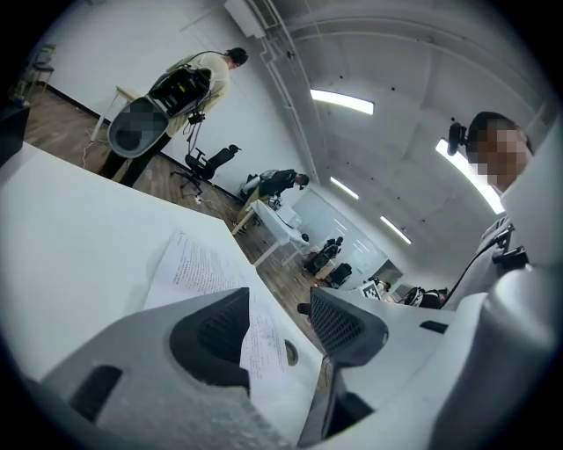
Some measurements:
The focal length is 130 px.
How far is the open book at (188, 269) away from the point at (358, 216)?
about 5.52 meters
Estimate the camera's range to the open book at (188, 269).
about 0.23 meters
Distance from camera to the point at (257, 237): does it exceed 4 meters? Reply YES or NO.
NO
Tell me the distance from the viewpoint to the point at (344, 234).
about 4.78 meters
